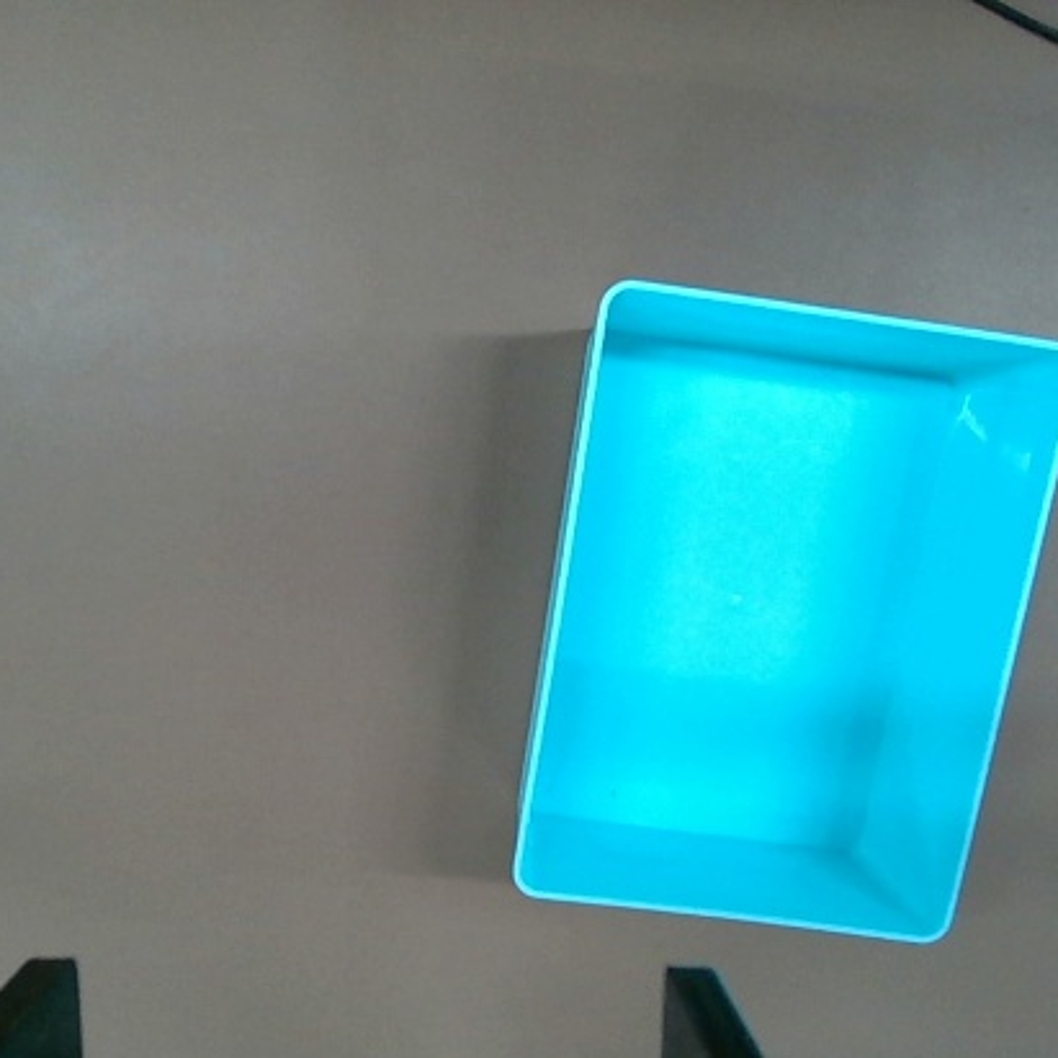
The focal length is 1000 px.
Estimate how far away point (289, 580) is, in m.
0.609
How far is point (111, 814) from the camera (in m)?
0.634
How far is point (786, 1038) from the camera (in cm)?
66.2
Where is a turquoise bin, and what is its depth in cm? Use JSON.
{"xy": [809, 490], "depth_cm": 60.3}
